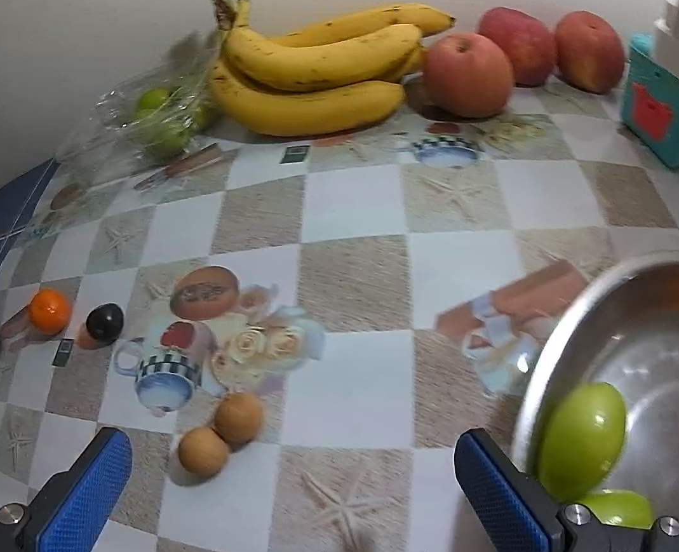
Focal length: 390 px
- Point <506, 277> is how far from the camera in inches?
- 7.9 in.
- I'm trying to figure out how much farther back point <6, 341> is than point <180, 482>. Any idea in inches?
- 3.8 in.
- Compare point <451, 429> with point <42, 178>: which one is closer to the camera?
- Point <451, 429>.
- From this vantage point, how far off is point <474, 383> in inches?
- 6.9 in.
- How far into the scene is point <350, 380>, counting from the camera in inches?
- 7.5 in.
